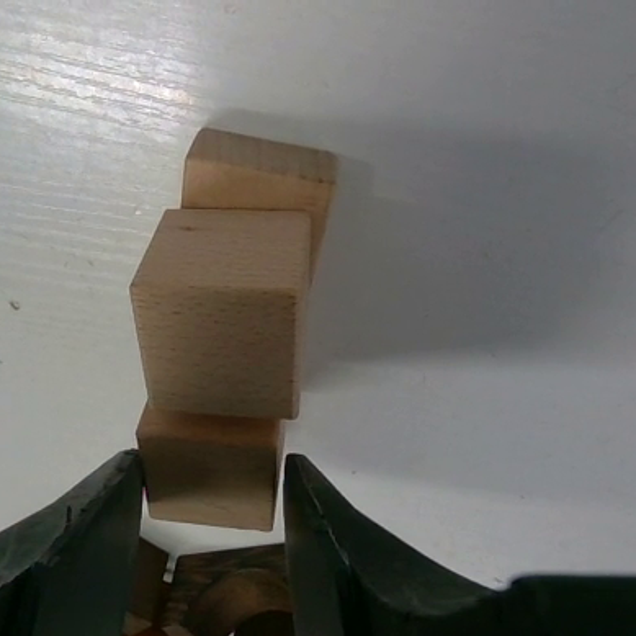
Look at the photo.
Starting a slow downward pan at the top of the picture, which would a viewer see before the other: the tan block at [210, 478] or the tan cube at [221, 311]? The tan cube.
To get the tan cube at [221, 311] out of the picture by the longest sideways route, do I slide it left or right? Right.
Which way should the tan block at [210, 478] slide to reach the nearer side edge of the photo, right or left? Left.
If the tan block at [210, 478] slid sideways at a constant speed, which way, right or left, would get it out of the photo later? Right.
To approach the tan cube at [221, 311], should a gripper at the image's centre head right or left in the picture? Left.
